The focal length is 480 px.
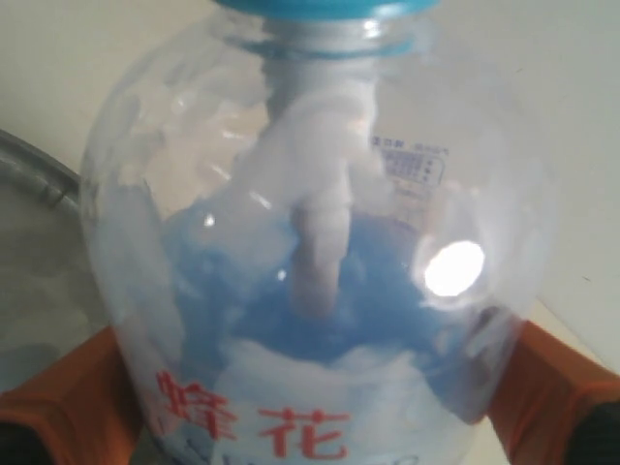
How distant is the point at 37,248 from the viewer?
0.735 ft

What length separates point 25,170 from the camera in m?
0.237

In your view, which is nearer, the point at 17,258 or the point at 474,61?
the point at 17,258

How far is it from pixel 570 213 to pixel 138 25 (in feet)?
1.190

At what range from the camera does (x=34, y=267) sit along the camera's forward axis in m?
0.219

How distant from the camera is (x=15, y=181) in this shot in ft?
0.766

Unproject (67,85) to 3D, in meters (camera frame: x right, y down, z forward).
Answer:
(-0.149, -0.080, 0.299)

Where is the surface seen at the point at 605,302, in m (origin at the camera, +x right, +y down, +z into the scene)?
(0.242, 0.071, 0.391)

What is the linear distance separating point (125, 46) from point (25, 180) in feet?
0.502

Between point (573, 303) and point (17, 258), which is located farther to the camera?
point (573, 303)

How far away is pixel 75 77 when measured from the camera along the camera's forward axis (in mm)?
306

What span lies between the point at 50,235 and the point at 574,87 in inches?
13.30

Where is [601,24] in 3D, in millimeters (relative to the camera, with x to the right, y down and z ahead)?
(188, -122, 309)

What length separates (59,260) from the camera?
8.90 inches

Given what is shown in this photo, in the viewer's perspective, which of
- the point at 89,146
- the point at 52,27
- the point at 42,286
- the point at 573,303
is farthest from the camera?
the point at 573,303

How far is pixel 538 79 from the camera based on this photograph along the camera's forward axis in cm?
34.2

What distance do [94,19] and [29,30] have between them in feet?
0.165

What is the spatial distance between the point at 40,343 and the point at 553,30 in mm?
351

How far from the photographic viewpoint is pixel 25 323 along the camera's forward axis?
20.4 cm

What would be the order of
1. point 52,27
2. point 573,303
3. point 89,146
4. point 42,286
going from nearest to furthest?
point 42,286 → point 89,146 → point 52,27 → point 573,303

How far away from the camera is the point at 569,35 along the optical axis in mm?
321

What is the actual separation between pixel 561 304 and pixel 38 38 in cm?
44.6

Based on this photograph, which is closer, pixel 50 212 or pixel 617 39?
pixel 50 212
